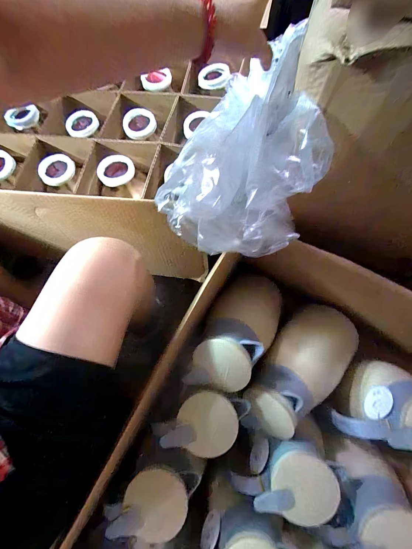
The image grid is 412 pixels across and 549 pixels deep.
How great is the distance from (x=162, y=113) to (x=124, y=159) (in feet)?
0.498

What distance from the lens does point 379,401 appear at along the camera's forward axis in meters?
0.376

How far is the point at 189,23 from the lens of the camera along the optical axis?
0.302 meters

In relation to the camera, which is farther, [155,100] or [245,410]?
[155,100]

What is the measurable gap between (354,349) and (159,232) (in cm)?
41.0

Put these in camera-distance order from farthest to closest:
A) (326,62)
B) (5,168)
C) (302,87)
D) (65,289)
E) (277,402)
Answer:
(5,168) → (277,402) → (65,289) → (302,87) → (326,62)

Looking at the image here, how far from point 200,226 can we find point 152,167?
0.611 feet

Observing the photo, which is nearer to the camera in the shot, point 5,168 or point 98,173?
point 98,173

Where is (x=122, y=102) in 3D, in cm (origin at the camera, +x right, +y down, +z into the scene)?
(-15.5, -32.2, 45.7)

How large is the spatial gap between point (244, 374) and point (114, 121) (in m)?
0.519

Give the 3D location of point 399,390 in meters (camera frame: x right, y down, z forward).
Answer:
(0.289, 0.173, 0.367)

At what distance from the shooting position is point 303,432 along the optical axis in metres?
0.385

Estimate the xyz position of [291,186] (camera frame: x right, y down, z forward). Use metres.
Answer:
(0.104, -0.107, 0.300)

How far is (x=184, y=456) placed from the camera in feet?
1.225

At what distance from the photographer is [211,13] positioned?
293 mm

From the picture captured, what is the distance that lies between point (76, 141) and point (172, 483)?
55.4 centimetres

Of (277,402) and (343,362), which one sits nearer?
(277,402)

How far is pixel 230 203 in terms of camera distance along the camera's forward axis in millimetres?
297

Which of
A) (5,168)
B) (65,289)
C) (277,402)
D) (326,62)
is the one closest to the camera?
(326,62)

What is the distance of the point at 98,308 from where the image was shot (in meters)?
0.326

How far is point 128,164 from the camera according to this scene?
15.40 inches

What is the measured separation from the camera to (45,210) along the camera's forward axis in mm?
401

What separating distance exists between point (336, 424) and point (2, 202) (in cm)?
64.8
